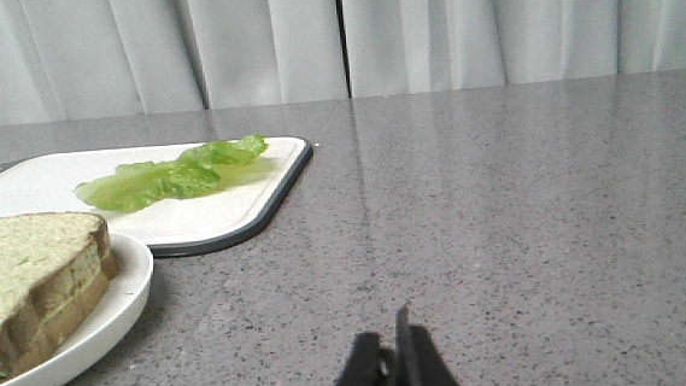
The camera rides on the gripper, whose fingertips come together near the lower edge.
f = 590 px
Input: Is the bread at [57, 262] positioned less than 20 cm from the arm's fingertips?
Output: Nope.
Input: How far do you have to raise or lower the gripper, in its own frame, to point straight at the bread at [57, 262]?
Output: 6.1 cm down.
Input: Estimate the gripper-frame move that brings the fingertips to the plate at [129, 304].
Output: 13.1 cm left, then 7.7 cm down, then 16.6 cm forward.
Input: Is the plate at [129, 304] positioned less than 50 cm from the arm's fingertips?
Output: Yep.
